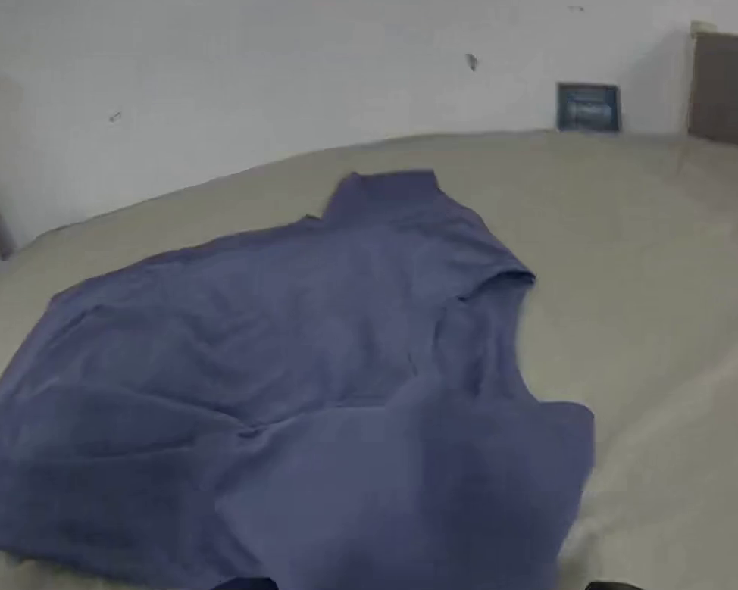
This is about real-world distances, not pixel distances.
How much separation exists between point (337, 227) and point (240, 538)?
15.09 inches

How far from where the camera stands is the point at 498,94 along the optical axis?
1.04 m

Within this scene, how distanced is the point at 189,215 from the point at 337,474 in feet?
2.35

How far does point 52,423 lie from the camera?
32.9 cm

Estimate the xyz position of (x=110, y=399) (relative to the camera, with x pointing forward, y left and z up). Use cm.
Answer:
(33.3, 23.1, -7.8)

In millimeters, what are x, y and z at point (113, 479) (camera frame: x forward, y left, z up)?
(254, 187, -117)

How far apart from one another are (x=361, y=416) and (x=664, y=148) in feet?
2.85

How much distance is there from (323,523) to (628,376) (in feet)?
0.73

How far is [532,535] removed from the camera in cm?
17.6

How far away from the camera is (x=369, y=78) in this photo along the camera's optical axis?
3.416 ft

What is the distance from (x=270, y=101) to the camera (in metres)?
1.08

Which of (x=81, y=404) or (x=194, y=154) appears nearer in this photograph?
(x=81, y=404)

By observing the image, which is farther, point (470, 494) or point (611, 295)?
point (611, 295)

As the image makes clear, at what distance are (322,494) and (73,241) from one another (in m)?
1.09

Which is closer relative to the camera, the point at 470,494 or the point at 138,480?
the point at 470,494

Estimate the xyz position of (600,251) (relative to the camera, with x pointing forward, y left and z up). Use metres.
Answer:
(0.402, -0.233, 0.054)

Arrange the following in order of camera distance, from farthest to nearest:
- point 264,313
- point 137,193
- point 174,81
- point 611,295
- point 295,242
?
point 137,193 → point 174,81 → point 295,242 → point 264,313 → point 611,295

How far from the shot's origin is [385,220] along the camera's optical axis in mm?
516

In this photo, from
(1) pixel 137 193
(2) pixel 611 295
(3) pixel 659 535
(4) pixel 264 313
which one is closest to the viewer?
(3) pixel 659 535

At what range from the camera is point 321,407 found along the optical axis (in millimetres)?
283

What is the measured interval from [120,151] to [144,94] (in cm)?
18.7

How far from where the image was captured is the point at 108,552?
20.5 cm

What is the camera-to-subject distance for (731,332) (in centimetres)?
27.1
